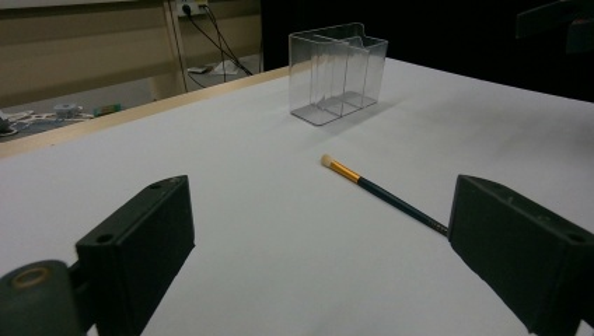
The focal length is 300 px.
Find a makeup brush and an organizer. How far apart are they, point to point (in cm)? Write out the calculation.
Makeup brush: pixel (328, 163), depth ~ 30.7 cm
Organizer: pixel (336, 58), depth ~ 34.5 cm
Offset across the image ~ 12.1 cm
Depth offset = 34.5 - 30.7 = 3.8 cm
Total distance = sqrt(offset across the image**2 + depth offset**2) = sqrt(12.1**2 + 3.8**2) = 12.7 cm
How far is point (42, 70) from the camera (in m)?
1.231
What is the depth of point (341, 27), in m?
0.408
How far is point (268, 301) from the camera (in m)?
0.186
